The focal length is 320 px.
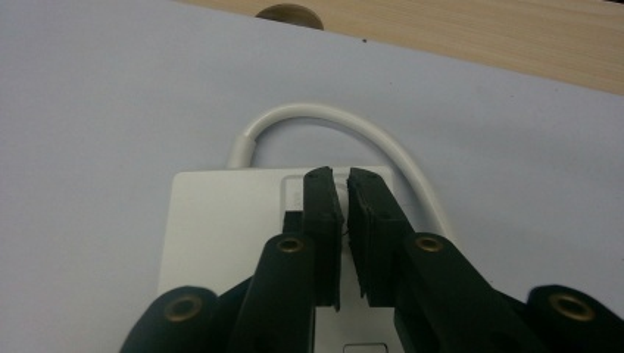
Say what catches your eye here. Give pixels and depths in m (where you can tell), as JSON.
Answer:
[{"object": "power strip", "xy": [221, 227], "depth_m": 0.114}, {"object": "cable", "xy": [324, 116]}]

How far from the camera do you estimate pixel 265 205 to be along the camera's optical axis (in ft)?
0.383

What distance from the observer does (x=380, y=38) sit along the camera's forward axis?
0.667 ft

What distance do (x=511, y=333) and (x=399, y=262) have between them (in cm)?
2.5

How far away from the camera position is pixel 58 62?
0.174 meters

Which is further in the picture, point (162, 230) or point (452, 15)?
point (452, 15)

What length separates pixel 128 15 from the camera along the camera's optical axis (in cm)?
18.5

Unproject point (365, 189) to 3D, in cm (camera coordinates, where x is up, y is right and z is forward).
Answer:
(-0.4, 1.5, 8.9)

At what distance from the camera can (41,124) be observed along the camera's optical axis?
0.159 m

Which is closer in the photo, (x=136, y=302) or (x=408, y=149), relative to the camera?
(x=136, y=302)

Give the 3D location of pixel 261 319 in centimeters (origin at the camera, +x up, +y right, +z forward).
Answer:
(-2.4, -0.8, 5.2)

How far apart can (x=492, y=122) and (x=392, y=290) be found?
0.388 ft

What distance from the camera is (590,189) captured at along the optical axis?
0.142m

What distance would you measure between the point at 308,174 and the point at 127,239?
9.3cm

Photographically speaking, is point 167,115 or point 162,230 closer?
point 162,230

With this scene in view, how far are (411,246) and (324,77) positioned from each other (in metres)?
0.118

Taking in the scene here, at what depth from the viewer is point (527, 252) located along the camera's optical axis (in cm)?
13.3

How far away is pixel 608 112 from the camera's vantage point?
0.155 m
